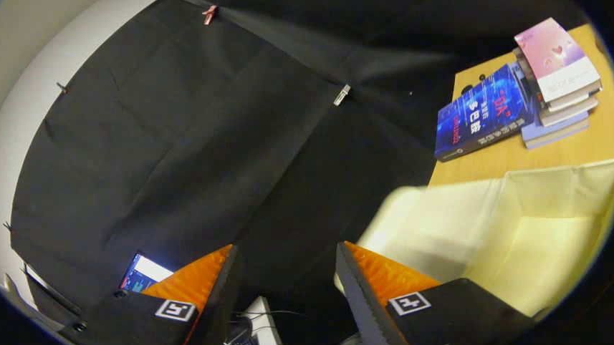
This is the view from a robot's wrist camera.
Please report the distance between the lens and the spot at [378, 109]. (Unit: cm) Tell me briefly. 87.9 cm from the camera.
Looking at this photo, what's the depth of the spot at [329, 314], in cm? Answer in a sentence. I'd estimate 80.1 cm.
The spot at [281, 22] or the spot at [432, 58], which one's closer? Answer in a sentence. The spot at [432, 58] is closer to the camera.
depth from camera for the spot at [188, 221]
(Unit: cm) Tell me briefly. Estimated at 68.1 cm.
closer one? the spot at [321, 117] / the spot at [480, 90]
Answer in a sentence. The spot at [480, 90] is the nearer one.
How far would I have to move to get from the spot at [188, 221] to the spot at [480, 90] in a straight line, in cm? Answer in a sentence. It's about 92.4 cm.
